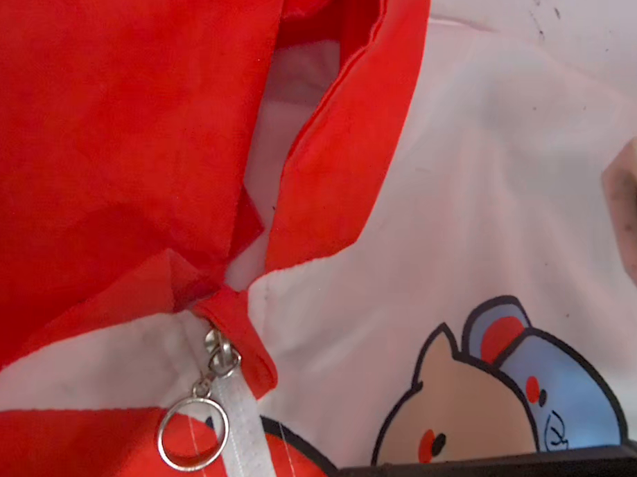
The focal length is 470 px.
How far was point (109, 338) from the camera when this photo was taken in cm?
13.1

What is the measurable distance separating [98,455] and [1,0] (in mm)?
119

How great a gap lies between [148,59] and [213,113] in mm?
23

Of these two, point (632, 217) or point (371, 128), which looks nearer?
point (632, 217)

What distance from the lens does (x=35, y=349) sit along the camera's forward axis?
0.403 feet

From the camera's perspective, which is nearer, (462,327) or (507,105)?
(462,327)

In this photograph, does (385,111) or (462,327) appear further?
(462,327)

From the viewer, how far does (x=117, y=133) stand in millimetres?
135

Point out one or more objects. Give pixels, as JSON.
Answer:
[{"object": "little ring", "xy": [193, 437]}]

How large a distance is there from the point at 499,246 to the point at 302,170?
4.25 inches

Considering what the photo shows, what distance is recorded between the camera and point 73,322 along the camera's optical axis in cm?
12.7

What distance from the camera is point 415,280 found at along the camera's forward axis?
0.591 feet

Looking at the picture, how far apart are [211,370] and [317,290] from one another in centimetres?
4.4

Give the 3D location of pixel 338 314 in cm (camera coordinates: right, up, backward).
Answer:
(0.7, -2.6, -16.5)

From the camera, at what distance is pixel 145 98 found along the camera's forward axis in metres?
0.138

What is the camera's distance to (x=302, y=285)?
160 mm

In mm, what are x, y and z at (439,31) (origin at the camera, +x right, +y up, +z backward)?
(50, 81, -204)

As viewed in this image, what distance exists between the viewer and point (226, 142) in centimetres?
14.3
